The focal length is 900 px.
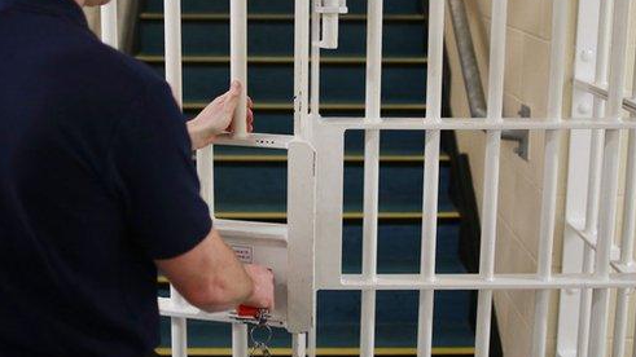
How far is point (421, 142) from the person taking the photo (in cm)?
376

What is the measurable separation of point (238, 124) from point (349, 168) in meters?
1.95

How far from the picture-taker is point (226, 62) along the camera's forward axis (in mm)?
3752

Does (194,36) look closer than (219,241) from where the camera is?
No

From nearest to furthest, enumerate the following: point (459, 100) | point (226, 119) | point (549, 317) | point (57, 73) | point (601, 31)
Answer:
point (57, 73) → point (226, 119) → point (601, 31) → point (549, 317) → point (459, 100)

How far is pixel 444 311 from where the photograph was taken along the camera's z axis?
11.1ft

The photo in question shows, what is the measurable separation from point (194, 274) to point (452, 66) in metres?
2.52

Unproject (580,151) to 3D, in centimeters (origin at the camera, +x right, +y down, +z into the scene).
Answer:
(74, -8, 256)

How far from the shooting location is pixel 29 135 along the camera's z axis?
1.16 metres

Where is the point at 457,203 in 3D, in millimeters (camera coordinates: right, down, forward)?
(538, 96, 3503)

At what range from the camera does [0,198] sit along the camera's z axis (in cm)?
120

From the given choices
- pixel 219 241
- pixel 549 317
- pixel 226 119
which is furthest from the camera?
pixel 549 317

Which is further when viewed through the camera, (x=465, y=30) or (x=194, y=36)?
(x=194, y=36)

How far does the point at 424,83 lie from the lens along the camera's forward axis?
3.90 metres

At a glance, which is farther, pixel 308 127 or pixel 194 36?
pixel 194 36

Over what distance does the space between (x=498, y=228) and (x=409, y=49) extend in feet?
3.52

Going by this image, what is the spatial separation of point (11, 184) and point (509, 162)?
2.19 meters

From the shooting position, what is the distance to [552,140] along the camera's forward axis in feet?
6.35

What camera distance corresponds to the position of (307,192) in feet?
5.54

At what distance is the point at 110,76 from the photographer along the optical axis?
1176 mm

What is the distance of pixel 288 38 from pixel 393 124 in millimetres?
2199

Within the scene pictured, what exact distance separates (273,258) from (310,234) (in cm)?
9

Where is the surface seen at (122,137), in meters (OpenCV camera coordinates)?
(-0.26, -0.05, 1.19)
